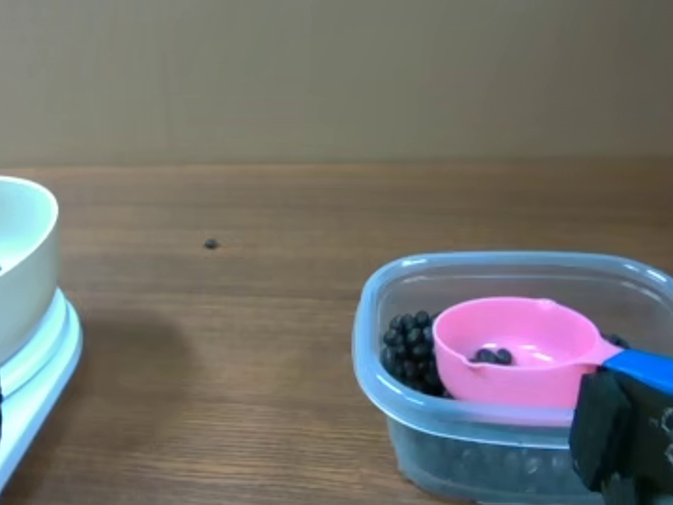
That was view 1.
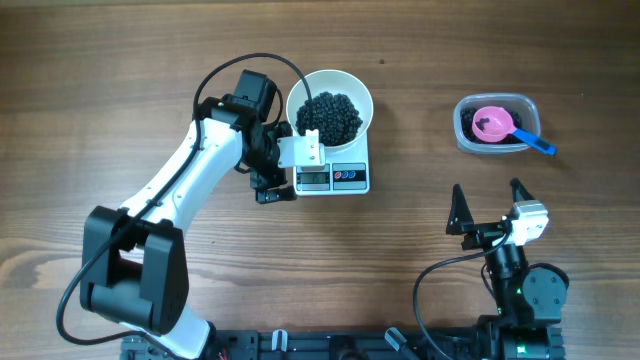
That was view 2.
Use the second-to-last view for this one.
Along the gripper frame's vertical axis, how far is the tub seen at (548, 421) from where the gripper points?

0.108 m down

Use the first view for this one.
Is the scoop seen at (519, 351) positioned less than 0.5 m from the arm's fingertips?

yes

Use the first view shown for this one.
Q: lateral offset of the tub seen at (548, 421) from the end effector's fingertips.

0.094 m right

